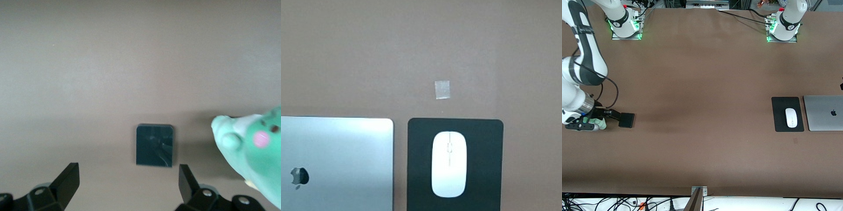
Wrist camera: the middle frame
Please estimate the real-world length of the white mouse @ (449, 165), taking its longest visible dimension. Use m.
Around 0.113 m
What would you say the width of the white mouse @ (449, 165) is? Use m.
Around 0.060 m
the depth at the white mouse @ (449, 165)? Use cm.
Around 58.3 cm
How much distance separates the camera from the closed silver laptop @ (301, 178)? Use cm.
Around 56.1 cm
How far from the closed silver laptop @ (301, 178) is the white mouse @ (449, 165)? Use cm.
Around 24.9 cm
